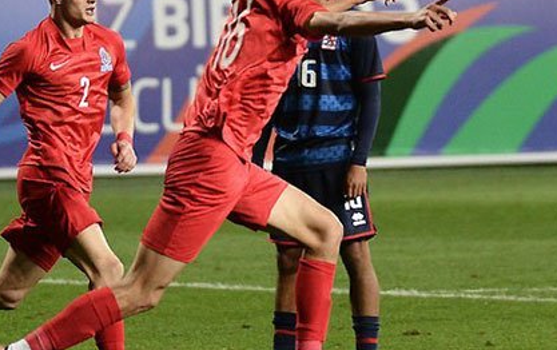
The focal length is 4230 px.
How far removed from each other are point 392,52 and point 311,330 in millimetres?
25172

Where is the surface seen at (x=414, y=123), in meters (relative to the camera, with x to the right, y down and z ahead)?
(1.36, -0.51, 42.11)

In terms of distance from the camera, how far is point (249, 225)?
1678 cm

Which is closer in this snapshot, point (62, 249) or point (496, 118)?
point (62, 249)

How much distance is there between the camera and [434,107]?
42.1 meters

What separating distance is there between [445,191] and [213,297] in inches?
564

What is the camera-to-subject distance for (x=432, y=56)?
42.2 meters

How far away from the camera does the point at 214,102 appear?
16467 mm

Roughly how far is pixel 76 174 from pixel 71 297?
7.90 metres

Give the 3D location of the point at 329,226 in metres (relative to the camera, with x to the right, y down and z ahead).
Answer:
(0.20, 0.21, 16.92)

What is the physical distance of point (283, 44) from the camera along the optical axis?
16.3m

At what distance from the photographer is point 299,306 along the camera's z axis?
1719 cm

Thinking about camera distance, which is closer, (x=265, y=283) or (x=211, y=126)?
(x=211, y=126)

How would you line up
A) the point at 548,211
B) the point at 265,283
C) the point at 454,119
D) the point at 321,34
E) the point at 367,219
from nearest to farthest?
the point at 321,34 → the point at 367,219 → the point at 265,283 → the point at 548,211 → the point at 454,119

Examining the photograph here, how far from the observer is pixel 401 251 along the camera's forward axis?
3007 centimetres

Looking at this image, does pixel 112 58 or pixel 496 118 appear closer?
pixel 112 58

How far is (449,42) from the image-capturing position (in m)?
42.3

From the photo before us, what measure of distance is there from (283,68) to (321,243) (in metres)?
0.87

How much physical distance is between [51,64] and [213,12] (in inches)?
920

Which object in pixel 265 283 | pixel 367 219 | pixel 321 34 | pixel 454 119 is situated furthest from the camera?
pixel 454 119

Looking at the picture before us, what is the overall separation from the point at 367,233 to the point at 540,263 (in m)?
9.61

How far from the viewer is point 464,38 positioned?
42.4 m

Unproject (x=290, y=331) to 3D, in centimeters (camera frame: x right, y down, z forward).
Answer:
(5, 69, 1867)
